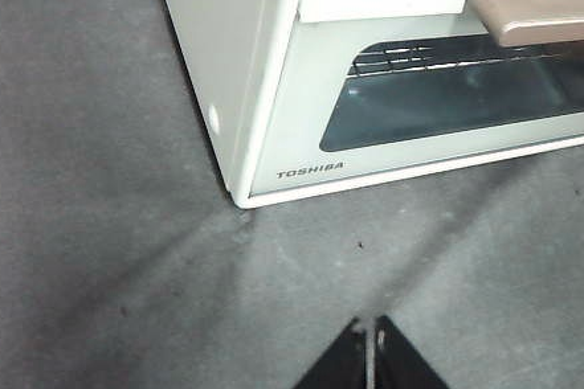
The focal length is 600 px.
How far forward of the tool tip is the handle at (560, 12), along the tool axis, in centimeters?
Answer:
14.9 centimeters more.
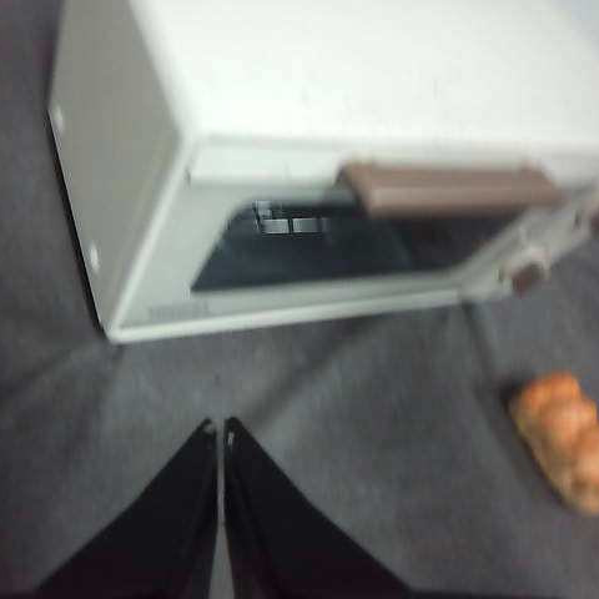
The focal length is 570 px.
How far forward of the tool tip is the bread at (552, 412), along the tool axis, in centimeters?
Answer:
27.4 centimeters more.
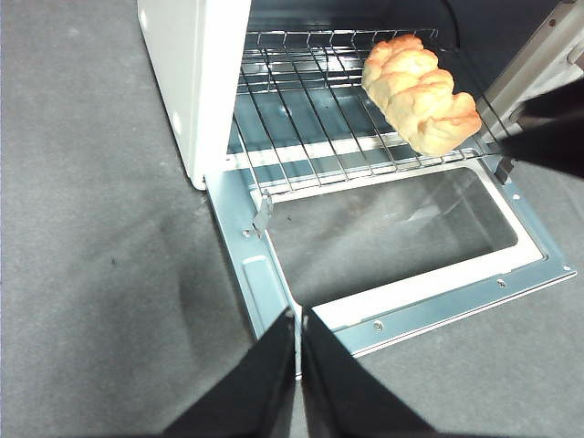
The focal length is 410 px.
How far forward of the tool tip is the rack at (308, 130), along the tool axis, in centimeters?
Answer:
30.8 centimeters more.
